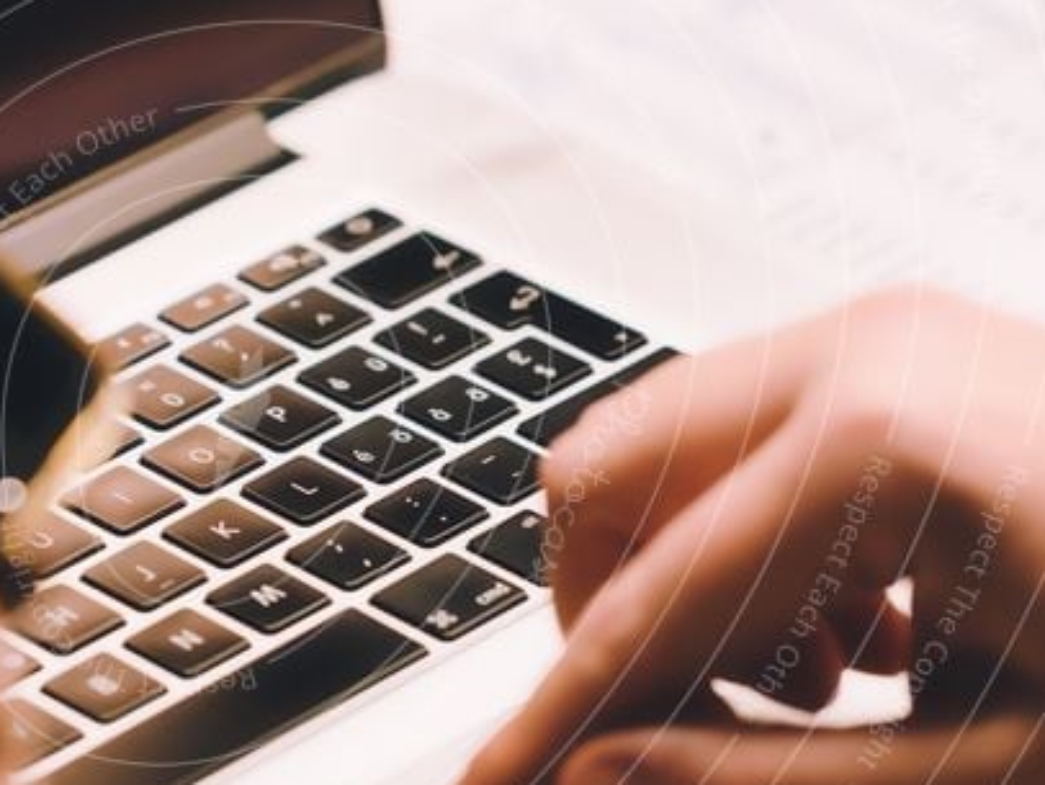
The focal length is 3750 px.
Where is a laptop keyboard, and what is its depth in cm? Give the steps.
Pixel: (294, 503)
Opposite edges: (21, 775), (531, 281)
Apparent span = √((531 − 21)² + (775 − 281)²) = 710 px
True span ≈ 11.6 cm
Depth = focal length × true span / apparent span = 3750 × 11.6 / 710 = 61.3 cm
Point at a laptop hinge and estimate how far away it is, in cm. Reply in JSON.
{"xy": [140, 196], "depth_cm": 65.0}
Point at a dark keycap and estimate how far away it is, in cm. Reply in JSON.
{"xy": [227, 721], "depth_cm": 59.6}
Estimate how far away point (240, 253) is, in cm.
64.2
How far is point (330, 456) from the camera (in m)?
0.616
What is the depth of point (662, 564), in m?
0.615
